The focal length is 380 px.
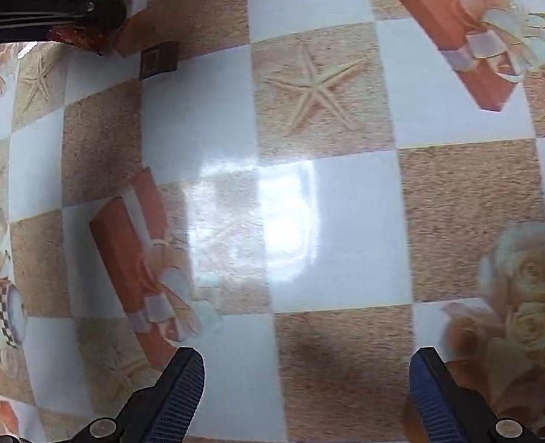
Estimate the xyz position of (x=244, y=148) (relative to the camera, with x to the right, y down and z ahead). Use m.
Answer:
(-0.013, -0.034, 0.173)

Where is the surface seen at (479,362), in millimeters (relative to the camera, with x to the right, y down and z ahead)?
(90, 61, 137)

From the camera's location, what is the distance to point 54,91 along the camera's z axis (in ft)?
0.71

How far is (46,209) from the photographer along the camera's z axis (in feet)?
0.70

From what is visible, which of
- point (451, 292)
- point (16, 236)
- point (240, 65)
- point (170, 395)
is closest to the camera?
point (170, 395)

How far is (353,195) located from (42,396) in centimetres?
25.6

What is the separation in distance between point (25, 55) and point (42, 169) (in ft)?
0.36

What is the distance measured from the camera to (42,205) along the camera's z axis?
216 millimetres

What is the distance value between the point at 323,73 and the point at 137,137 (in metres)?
0.10

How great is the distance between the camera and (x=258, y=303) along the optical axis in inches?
6.65

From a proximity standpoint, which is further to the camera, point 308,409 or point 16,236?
point 16,236

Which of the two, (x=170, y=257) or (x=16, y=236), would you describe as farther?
(x=16, y=236)

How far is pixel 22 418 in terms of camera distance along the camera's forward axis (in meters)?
0.23

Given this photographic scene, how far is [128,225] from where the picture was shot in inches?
7.56

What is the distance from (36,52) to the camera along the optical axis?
229 millimetres

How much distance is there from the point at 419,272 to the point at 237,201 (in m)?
0.09

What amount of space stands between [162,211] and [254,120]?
64 mm

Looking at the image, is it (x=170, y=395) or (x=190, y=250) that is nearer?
(x=170, y=395)

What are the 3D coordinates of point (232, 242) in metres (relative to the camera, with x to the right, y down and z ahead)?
(-0.019, 0.009, 0.173)

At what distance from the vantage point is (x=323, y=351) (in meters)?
0.16

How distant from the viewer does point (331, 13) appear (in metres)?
0.16

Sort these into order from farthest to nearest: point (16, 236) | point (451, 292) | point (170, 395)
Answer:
point (16, 236), point (451, 292), point (170, 395)

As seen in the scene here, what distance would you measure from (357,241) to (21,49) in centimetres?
30.2
